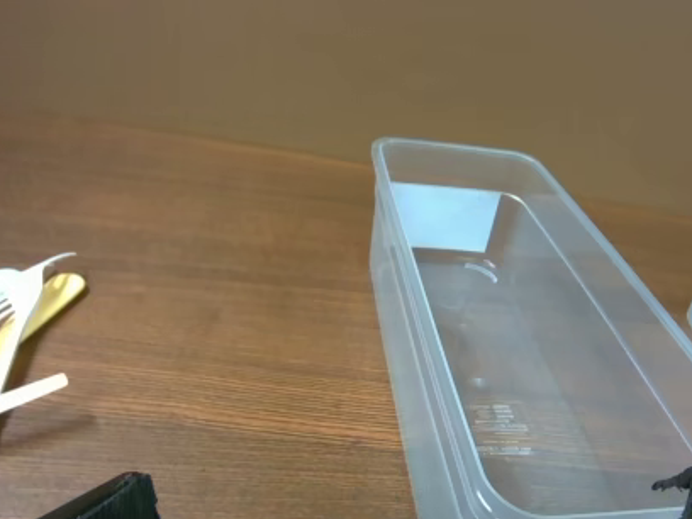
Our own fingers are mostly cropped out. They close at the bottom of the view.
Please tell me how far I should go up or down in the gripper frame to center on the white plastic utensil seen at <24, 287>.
63 mm down

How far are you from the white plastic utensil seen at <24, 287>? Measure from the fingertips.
337 mm

